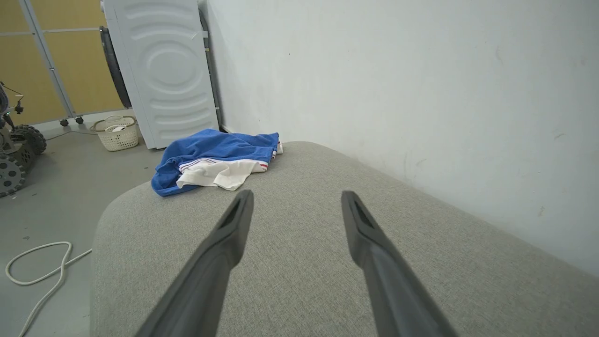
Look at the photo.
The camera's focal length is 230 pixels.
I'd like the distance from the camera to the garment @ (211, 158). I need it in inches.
18 inches.
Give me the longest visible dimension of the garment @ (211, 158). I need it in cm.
22 centimeters.
